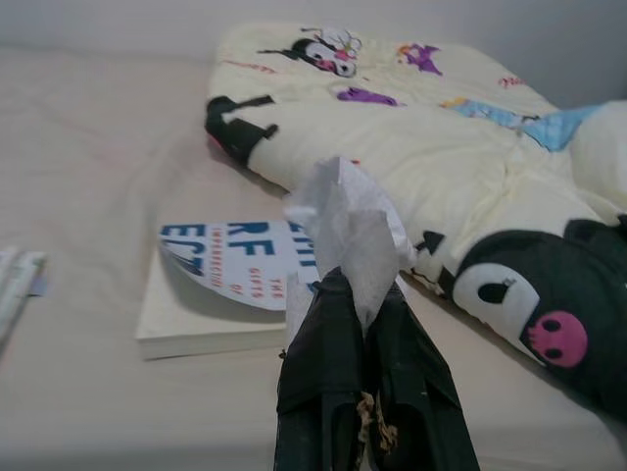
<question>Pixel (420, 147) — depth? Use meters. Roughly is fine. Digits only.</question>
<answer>0.40</answer>
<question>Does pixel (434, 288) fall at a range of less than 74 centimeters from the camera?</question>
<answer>yes</answer>
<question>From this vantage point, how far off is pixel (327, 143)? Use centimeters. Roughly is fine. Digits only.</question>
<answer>41</answer>
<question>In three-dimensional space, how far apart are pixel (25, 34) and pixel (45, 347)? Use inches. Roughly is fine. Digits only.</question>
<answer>36</answer>
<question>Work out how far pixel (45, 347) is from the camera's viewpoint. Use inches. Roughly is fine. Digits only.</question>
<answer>11</answer>
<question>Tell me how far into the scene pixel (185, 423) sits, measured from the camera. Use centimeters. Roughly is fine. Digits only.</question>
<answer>26</answer>
